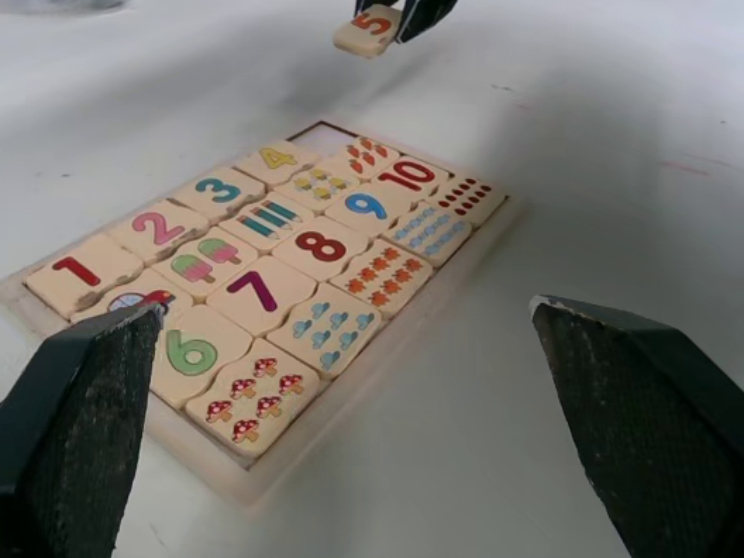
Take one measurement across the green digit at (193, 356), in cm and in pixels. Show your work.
Actual span: about 1.7 cm
Endpoints: (167, 346), (213, 364)
Span in pixels = sqrt((213 - 167)^2 + (364 - 346)^2) = 49 px
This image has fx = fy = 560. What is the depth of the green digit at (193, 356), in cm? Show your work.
Distance = focal length * actual span / span in pixels = 560 * 1.7 / 49 = 19.4 cm
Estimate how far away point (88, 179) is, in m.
0.262
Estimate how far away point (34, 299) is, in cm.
20.0
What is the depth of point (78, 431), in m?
0.066
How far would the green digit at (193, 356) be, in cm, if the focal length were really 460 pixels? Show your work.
Distance = focal length * actual span / span in pixels = 460 * 1.7 / 49 = 16.0 cm
